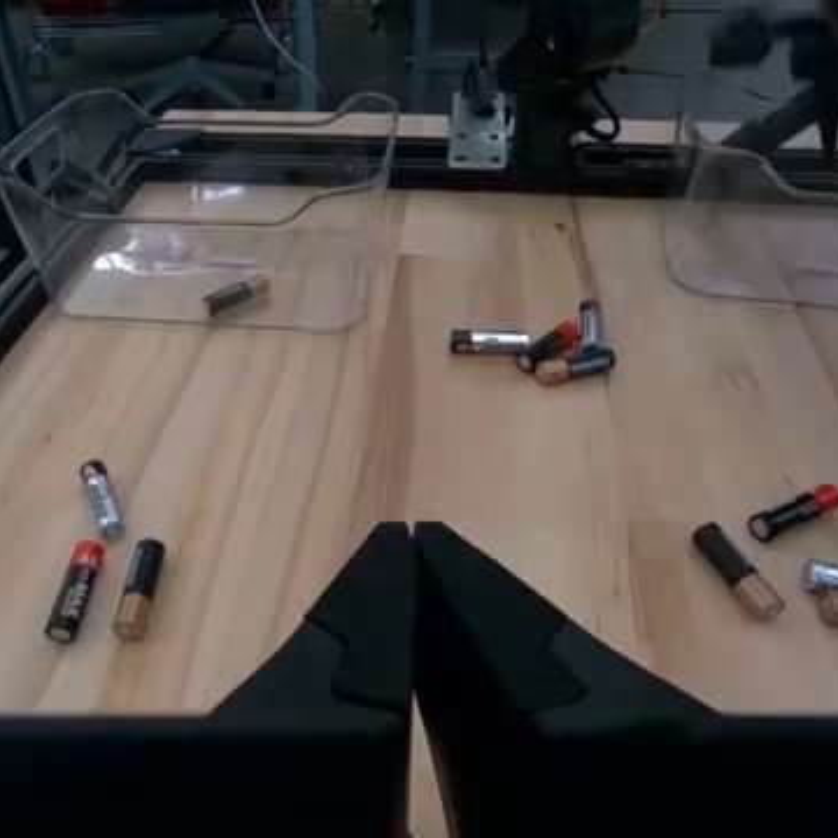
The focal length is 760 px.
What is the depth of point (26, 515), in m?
0.390
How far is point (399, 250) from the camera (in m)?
0.584
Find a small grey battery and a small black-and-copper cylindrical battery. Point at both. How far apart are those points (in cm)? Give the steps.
Small grey battery: at (825, 573), depth ≈ 33.3 cm
Small black-and-copper cylindrical battery: at (136, 604), depth ≈ 33.3 cm
Offset across the image ≈ 30.7 cm
Depth offset = 33.3 − 33.3 = 0.0 cm
Distance = √(offset across the image² + depth offset²) = √(30.7² + 0.0²) = 30.7 cm
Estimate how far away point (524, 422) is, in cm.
43.3
